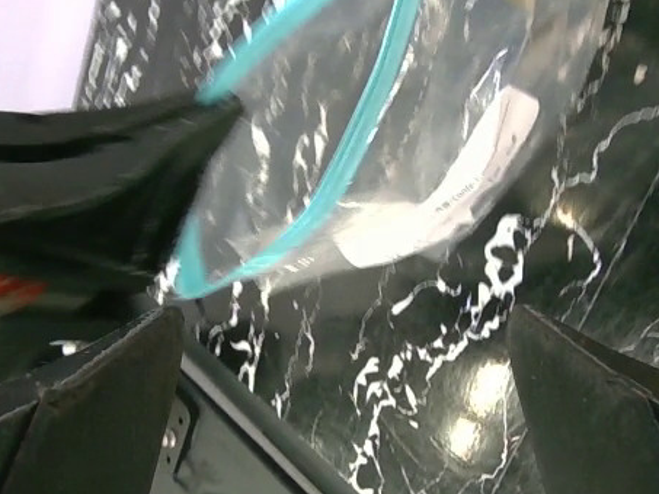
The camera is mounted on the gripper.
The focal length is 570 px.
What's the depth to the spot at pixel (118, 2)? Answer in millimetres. 590
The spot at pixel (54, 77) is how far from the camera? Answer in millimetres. 666
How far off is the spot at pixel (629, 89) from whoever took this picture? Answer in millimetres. 268
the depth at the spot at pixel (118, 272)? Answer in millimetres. 200
